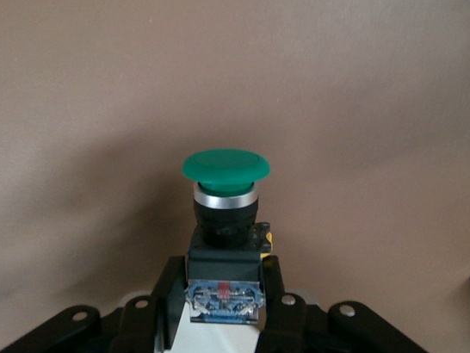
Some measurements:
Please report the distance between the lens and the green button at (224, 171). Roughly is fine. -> about 137 millimetres
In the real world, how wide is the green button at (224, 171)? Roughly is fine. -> about 37 millimetres
